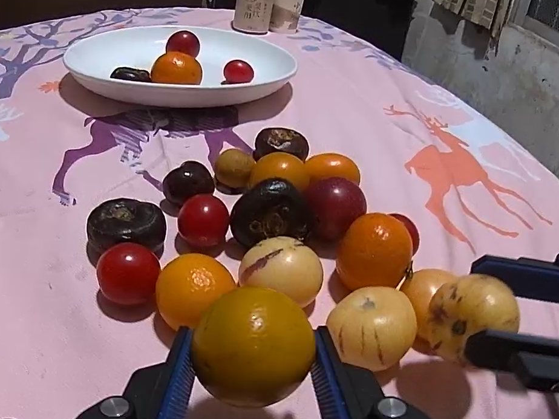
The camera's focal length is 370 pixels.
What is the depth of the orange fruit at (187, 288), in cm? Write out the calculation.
Physical size ≈ 3.4 cm
Opposite edges: (161, 315), (216, 260)
Size in pixels = √((216 - 161)² + (315 - 260)²) = 78 px
Depth = focal length · physical size / size in pixels = 370 · 3.4 / 78 = 16.1 cm
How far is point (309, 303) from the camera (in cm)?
17.3
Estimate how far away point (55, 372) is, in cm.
14.0
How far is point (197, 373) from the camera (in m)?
0.104
